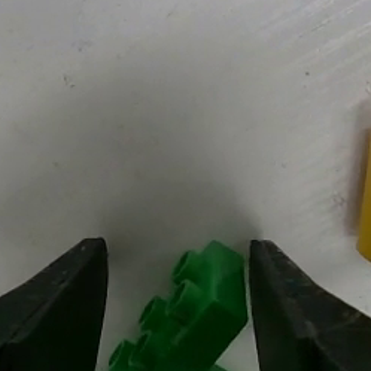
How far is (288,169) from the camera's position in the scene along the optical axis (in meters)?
0.143

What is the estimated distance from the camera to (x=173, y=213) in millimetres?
149

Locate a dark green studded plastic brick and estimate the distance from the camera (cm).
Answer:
(191, 321), 12.8 cm

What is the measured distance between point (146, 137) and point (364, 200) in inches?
2.16

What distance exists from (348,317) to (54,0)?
0.094 meters

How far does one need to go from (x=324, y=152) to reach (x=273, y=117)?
0.050 feet

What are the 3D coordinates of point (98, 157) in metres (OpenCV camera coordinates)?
(-0.021, -0.007, 0.145)

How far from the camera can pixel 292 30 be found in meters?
0.133

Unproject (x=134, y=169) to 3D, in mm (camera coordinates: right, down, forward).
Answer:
(-12, -4, 145)

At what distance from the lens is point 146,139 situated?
0.468 ft

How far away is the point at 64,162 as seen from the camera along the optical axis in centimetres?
14.6

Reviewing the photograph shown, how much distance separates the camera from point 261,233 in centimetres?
14.9

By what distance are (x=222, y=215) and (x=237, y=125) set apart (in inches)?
0.92

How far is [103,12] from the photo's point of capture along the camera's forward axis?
13.4 centimetres

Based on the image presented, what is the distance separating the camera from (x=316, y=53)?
13.4 centimetres

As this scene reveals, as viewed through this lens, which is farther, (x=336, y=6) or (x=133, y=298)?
(x=133, y=298)

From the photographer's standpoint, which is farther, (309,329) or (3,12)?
(3,12)
